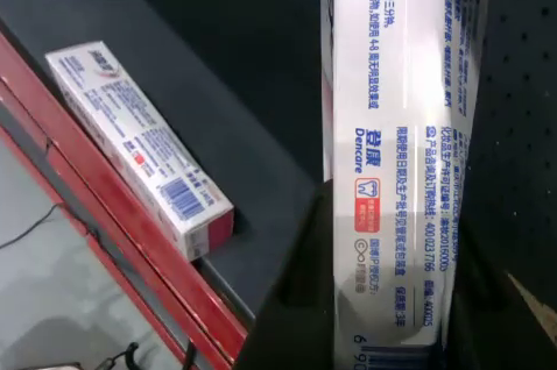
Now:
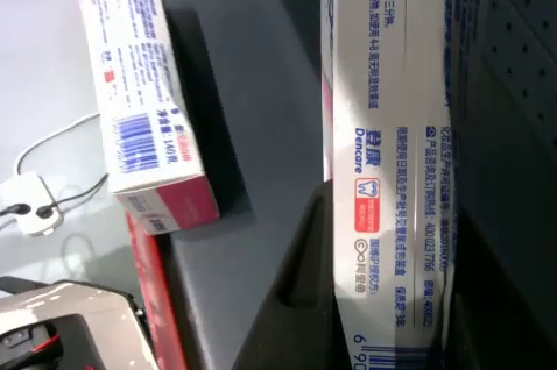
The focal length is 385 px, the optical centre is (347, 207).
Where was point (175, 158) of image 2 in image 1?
[212, 201]
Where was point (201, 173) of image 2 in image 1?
[231, 206]
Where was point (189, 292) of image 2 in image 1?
[232, 291]
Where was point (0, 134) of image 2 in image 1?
out of view
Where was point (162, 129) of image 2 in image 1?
[195, 185]
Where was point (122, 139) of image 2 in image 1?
[172, 198]
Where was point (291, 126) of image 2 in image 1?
[253, 159]
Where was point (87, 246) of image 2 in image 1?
out of view
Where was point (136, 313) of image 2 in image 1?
out of view
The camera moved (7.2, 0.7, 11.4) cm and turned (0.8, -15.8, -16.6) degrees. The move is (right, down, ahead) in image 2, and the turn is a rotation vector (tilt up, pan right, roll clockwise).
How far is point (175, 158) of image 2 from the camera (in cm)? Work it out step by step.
In image 1: (212, 201)
Lens distortion: small
Without the rotation = (212, 201) rotated by (-0.8, 15.8, 16.6) degrees = (328, 185)
Parallax in x = 328 - 175 = 153 px
Pixels from centre = 328 - 347 = -19 px
Depth = (focal length * move right - pixels from centre * move ahead) / parallax = (385 * 7.2 - (-19) * 11.4) / 153 = (2772 - (-216.6)) / 153 = 2988.6 / 153 = 19.5 cm
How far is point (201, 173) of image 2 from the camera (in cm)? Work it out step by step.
In image 1: (231, 206)
Lens distortion: small
Without the rotation = (231, 206) rotated by (-0.8, 15.8, 16.6) degrees = (343, 195)
Parallax in x = 343 - 201 = 142 px
Pixels from centre = 343 - 347 = -4 px
Depth = (focal length * move right - pixels from centre * move ahead) / parallax = (385 * 7.2 - (-4) * 11.4) / 142 = (2772 - (-45.6)) / 142 = 2817.6 / 142 = 19.8 cm
